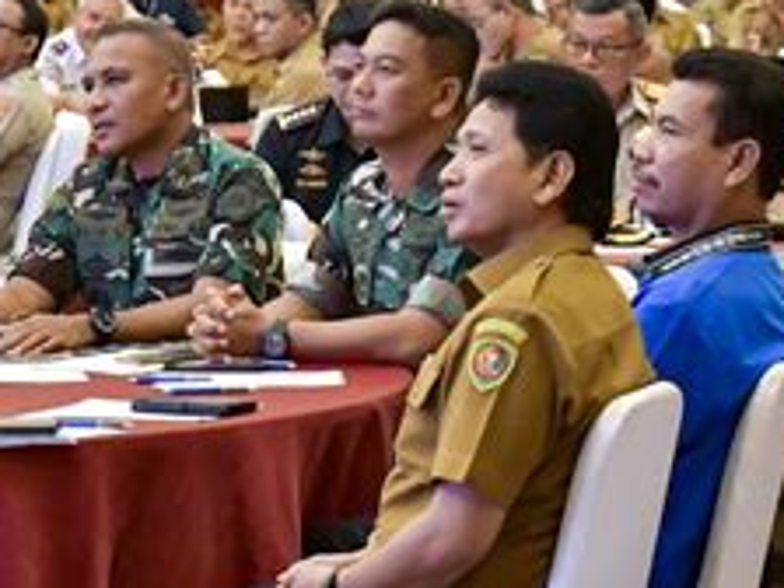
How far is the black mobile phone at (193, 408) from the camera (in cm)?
497.3
